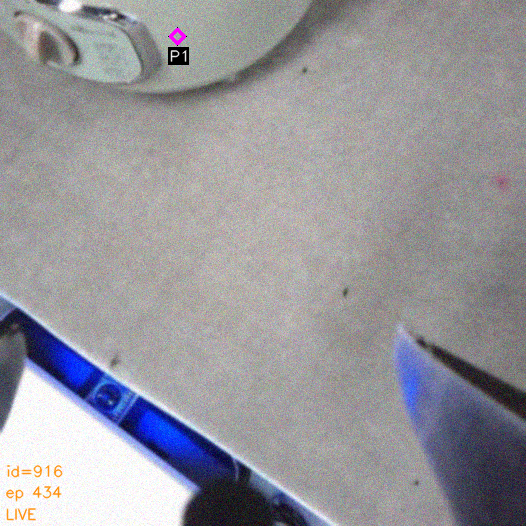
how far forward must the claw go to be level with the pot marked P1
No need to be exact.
Approx. 9 inches.
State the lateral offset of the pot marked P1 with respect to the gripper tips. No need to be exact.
Left 1 inch.
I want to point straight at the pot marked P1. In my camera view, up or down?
Up.
